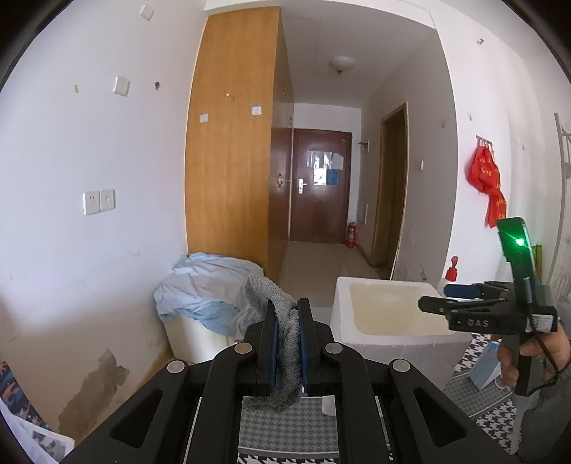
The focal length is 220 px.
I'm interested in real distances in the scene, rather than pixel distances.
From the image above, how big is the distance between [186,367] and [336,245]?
3.891 m

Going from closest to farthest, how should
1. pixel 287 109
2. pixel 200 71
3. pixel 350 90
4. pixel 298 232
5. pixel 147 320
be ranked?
pixel 147 320
pixel 200 71
pixel 287 109
pixel 350 90
pixel 298 232

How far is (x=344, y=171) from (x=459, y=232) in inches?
106.13

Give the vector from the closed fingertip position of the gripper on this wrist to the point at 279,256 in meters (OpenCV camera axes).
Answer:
(-0.077, 0.046, 2.194)

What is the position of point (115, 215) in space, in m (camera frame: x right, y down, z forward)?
(-0.751, -0.144, 0.744)

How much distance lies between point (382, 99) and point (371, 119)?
0.551 m

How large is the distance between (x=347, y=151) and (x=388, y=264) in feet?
6.950

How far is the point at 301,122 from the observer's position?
3.387 meters

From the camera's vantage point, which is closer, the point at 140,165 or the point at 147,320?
the point at 140,165

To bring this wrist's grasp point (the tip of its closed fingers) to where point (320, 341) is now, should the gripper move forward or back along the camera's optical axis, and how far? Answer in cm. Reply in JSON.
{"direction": "back", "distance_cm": 4.9}

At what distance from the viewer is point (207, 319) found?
1015 millimetres

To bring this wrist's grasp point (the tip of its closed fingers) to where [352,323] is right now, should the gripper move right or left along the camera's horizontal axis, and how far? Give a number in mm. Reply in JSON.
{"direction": "right", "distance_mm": 76}

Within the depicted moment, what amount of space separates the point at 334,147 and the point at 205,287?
3329 millimetres

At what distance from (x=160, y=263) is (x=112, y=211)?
1.571 ft

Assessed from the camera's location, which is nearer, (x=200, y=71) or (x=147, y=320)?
(x=147, y=320)

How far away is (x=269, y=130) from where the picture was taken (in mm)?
1215

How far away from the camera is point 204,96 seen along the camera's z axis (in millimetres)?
1148

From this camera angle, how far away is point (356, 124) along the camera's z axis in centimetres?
332.3

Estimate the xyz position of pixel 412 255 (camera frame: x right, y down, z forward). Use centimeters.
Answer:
(115.4, 6.0, 179.9)

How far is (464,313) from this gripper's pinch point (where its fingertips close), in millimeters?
165

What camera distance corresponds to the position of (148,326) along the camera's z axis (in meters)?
0.992

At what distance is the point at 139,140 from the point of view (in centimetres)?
80.6

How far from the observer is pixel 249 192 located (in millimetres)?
1337

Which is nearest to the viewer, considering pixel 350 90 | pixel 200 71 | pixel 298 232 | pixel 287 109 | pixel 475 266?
pixel 200 71

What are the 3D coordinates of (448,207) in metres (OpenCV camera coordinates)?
(1.145, -0.288, 1.240)

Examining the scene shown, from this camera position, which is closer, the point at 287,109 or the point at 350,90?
the point at 287,109

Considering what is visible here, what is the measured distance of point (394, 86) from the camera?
181.1 cm
